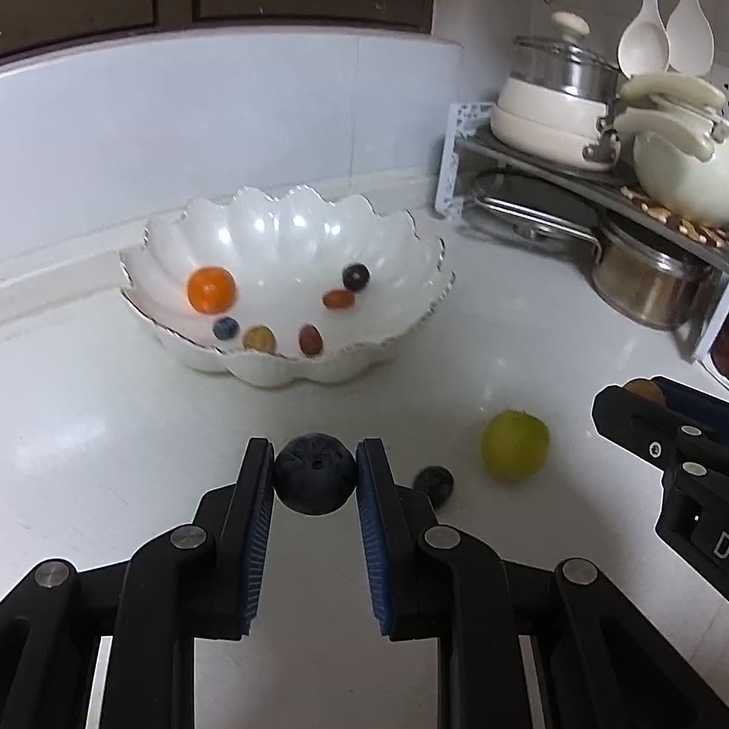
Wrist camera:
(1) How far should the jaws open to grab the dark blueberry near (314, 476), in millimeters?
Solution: 21 mm
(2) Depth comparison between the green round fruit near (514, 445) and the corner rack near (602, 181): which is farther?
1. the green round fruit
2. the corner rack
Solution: 2.
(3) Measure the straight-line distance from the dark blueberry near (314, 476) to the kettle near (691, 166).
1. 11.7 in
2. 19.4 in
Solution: 2.
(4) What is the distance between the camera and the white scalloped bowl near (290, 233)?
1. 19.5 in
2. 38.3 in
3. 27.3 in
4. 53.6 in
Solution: 1.
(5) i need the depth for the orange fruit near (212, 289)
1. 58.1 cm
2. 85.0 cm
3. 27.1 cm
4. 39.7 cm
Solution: 4.
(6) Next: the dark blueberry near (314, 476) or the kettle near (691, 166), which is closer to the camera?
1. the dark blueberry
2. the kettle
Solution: 1.
